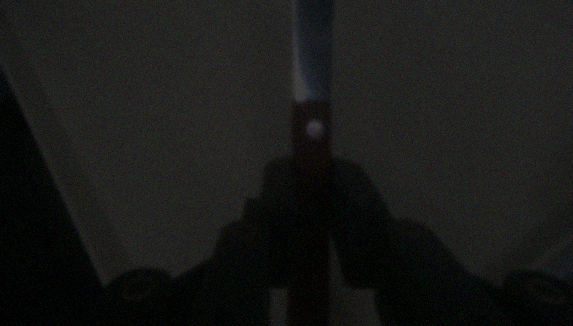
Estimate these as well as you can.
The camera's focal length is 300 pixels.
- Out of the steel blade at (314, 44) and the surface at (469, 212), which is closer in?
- The closer one is the steel blade at (314, 44).
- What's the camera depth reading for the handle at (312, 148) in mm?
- I'd estimate 88 mm.
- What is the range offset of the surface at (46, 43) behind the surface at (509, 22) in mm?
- The surface at (46, 43) sits 41 mm further back.
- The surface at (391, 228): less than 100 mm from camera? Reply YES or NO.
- YES
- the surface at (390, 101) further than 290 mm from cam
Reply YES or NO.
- NO
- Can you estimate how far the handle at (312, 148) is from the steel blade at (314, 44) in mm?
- 30 mm or so.
